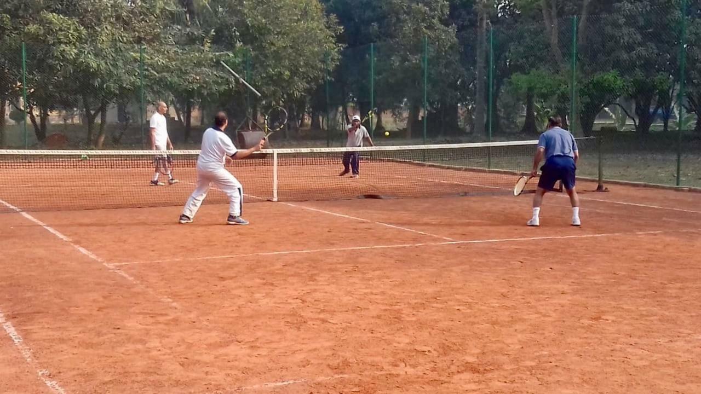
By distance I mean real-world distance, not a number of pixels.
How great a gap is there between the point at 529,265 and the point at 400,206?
17.7ft

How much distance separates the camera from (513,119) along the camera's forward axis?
27.5 meters

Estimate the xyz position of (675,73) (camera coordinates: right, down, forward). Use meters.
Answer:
(10.08, -3.85, 26.81)

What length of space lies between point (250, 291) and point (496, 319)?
2.08m

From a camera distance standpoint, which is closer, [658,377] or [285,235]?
[658,377]

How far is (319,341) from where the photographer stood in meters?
5.58

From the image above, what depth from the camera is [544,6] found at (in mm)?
29938

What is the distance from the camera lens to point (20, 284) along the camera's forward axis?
7320 millimetres

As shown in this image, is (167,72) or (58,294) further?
(167,72)

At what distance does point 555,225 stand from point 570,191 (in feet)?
1.67

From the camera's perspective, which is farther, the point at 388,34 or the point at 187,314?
the point at 388,34

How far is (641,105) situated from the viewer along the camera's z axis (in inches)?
1141

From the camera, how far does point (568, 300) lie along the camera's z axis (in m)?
6.76

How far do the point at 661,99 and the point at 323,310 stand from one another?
77.4ft

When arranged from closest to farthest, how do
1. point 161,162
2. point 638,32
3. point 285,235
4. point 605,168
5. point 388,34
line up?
point 285,235
point 161,162
point 605,168
point 638,32
point 388,34

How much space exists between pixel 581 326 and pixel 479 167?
1548 centimetres

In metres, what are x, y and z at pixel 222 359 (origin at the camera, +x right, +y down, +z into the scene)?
(-0.76, 0.97, 5.17)

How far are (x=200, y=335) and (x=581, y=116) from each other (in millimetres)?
23563

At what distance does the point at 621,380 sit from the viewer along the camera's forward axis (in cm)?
475

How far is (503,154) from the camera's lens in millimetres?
25078

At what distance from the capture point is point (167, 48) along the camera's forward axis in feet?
93.9

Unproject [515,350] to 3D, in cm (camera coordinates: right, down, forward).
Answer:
(102, 95, 536)

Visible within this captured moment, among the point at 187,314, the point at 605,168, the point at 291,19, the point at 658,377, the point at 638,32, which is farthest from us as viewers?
the point at 291,19
